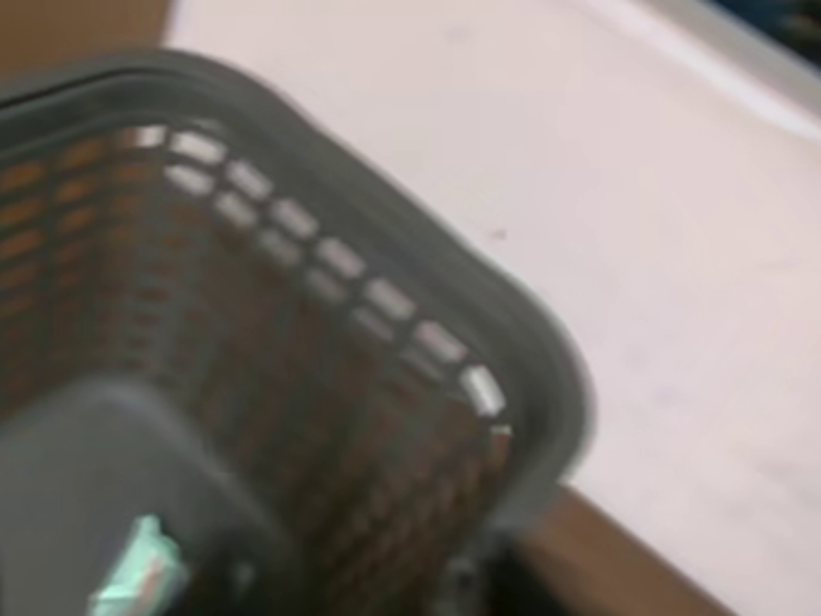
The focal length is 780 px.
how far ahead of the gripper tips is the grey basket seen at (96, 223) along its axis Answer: ~357 millimetres.
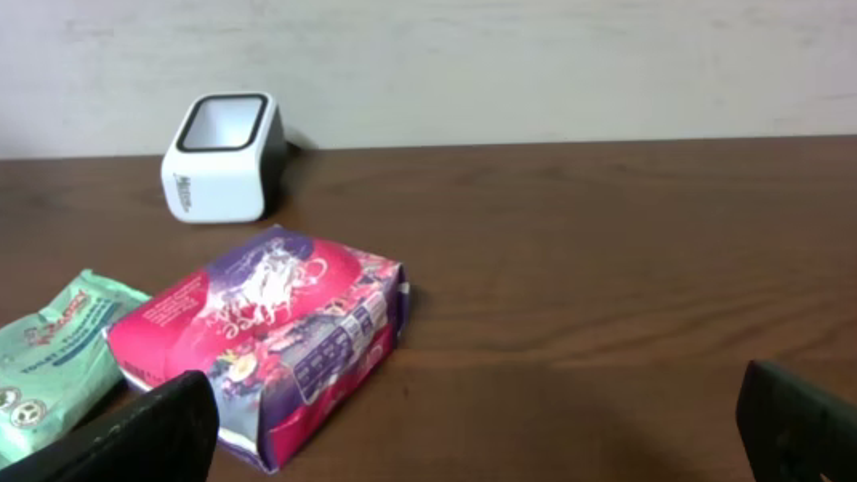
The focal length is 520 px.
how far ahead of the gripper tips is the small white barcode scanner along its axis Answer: ~355 millimetres.
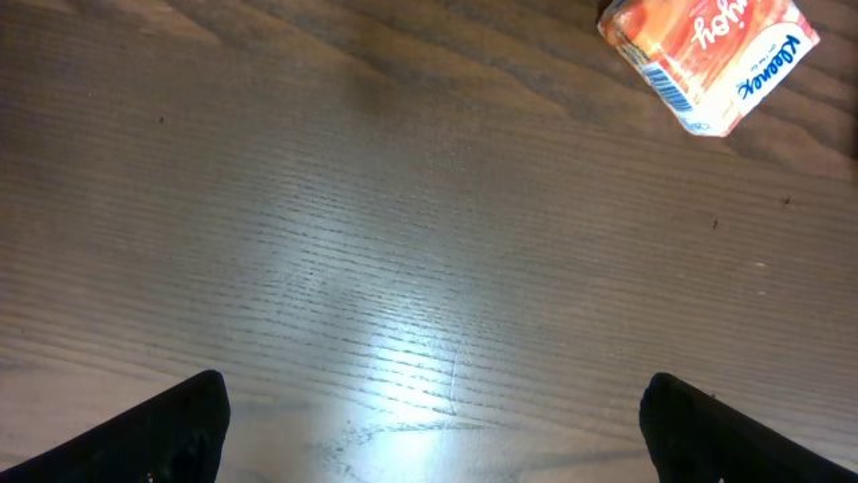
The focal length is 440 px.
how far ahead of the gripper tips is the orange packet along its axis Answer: ~122 millimetres.
